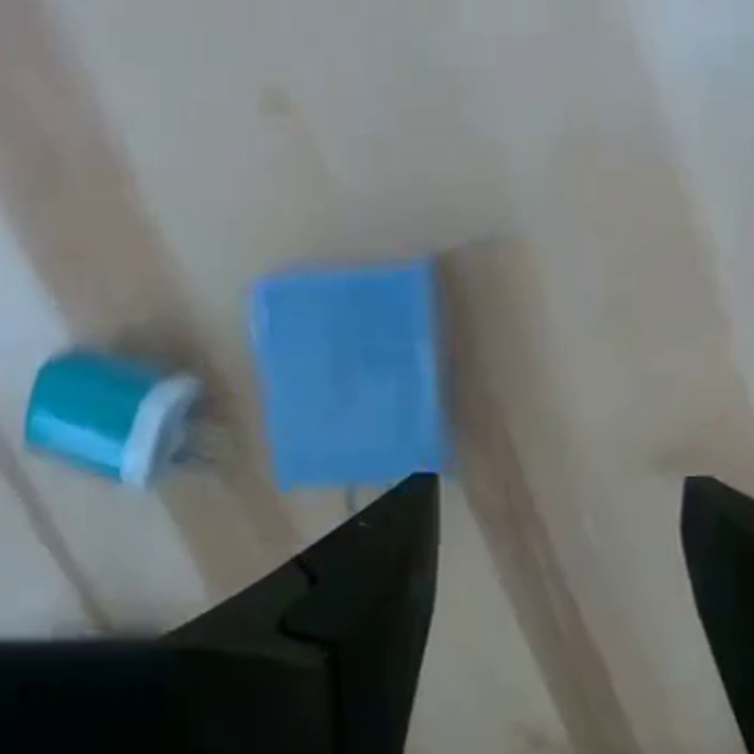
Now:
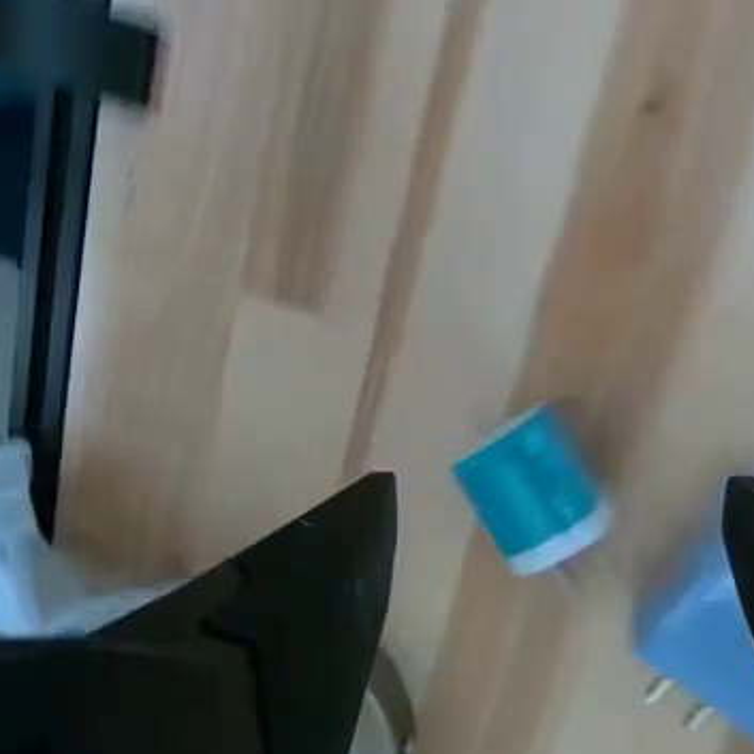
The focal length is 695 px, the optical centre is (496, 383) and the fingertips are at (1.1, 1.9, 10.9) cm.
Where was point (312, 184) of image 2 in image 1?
out of view
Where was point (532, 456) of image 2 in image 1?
[57, 390]
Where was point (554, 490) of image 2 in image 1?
[93, 404]
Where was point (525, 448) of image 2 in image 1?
[41, 391]
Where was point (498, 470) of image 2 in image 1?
[40, 419]
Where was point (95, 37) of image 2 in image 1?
out of view
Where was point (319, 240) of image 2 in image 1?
out of view
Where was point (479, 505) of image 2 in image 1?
[70, 458]
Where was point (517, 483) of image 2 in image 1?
[56, 420]
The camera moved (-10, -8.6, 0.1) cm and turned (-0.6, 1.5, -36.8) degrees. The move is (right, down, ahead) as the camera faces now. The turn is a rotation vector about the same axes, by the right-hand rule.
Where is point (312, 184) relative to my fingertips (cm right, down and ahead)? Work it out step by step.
In image 1: out of view, so can't triangulate
Depth ~ 19.4 cm
Right of the camera = (x - centre x) * depth / focal length = (312 - 496) * 19.4 / 695 = -5.1 cm
Down from the camera = (y - centre y) * depth / focal length = (184 - 383) * 19.4 / 695 = -5.6 cm
From the fingertips = (right, down, depth) - fingertips = (-5.1, -5.6, 19.4) - (1.1, 1.9, 10.9) = (-6.2, -7.5, 8.5) cm
Between the fingers? no
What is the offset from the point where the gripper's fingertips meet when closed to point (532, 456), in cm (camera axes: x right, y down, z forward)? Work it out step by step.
In image 1: (57, 390)
Lens distortion: small
Without the rotation = (57, 390) rotated by (0.6, -1.5, 36.8) degrees = (119, 108)
Parallax in x = 119 - 532 = -413 px
Pixels from centre = 119 - 496 = -377 px
Depth = (focal length * move right - pixels from centre * move ahead) / parallax = (695 * (-10) - (-377) * 0.1) / (-413) = (-6950 - (-37.7)) / (-413) = -6912.3 / (-413) = 16.7 cm
Right of the camera = (x - centre x) * depth / focal length = (532 - 496) * 16.7 / 695 = 0.9 cm
Down from the camera = (y - centre y) * depth / focal length = (456 - 383) * 16.7 / 695 = 1.8 cm
From the fingertips = (right, down, depth) - fingertips = (0.9, 1.8, 16.7) - (1.1, 1.9, 10.9) = (-0.2, -0.1, 5.8) cm
Between the fingers? no
